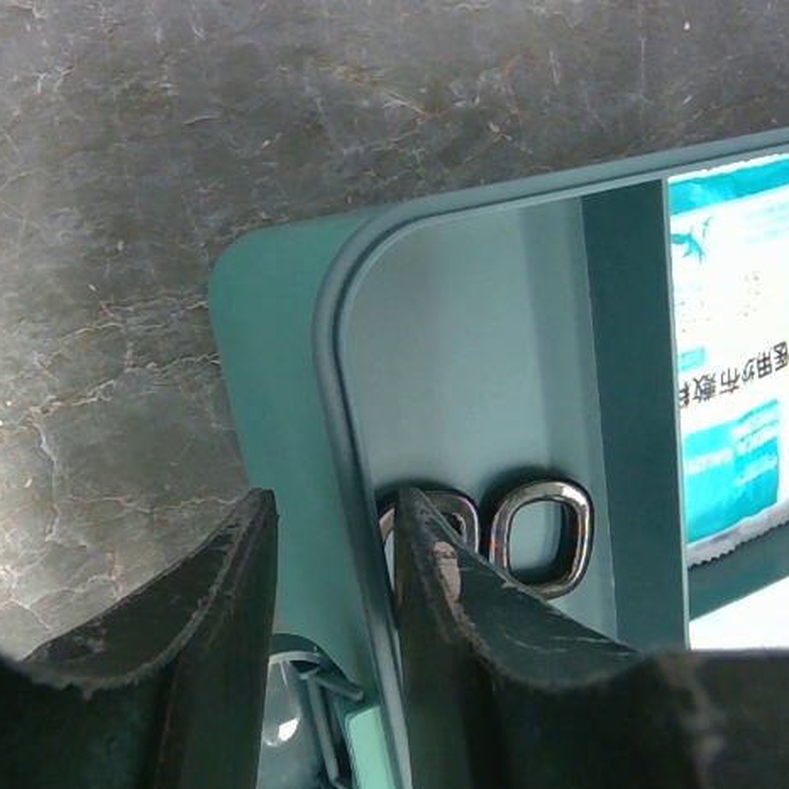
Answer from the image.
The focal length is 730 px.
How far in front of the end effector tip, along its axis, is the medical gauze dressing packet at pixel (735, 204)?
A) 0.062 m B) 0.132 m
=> A
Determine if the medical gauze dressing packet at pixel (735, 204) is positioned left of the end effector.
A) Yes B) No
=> B
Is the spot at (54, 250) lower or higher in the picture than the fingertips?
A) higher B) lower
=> A
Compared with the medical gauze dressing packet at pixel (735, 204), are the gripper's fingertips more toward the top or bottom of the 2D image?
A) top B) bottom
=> B
